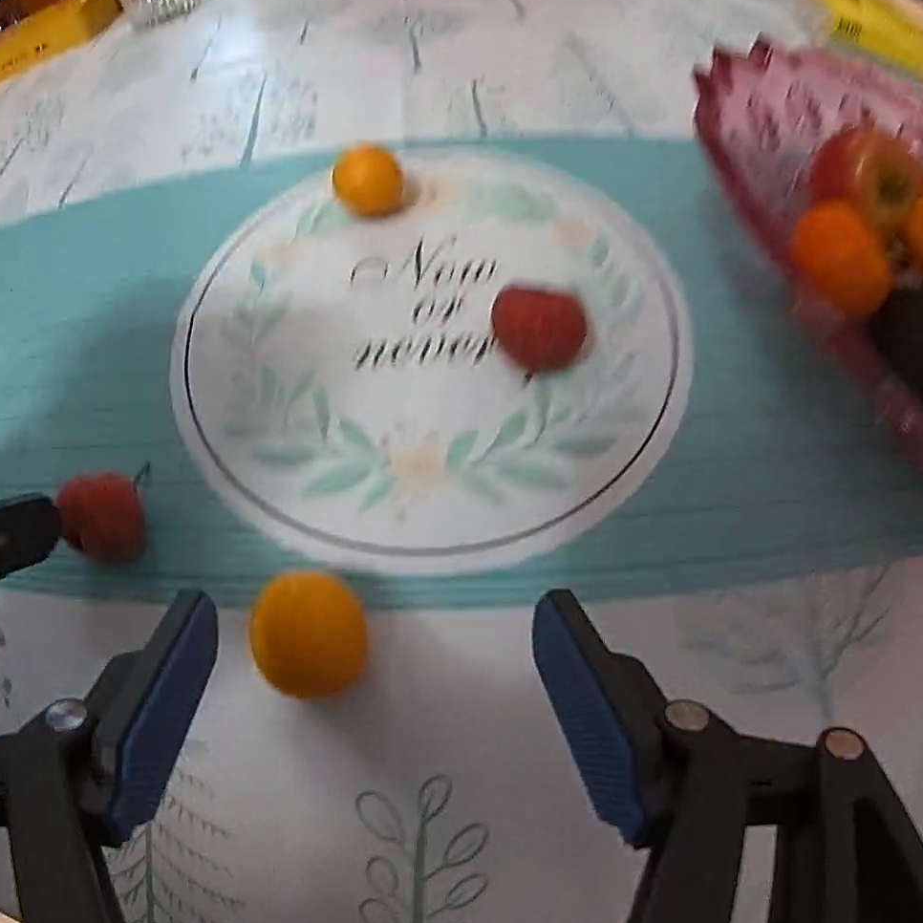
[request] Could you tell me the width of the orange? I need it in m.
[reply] 0.032 metres
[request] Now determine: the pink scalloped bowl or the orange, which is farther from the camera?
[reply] the pink scalloped bowl
